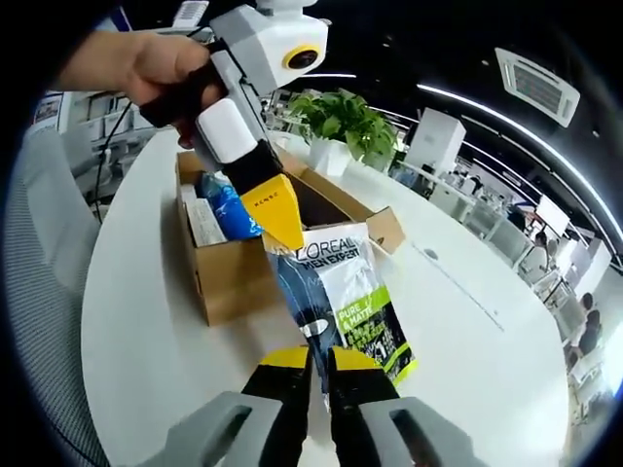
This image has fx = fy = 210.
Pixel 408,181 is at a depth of 371.6 centimetres.
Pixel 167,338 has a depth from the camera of 13.2 centimetres.
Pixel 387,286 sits 28.4 centimetres from the camera.
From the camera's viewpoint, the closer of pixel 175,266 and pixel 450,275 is pixel 175,266.
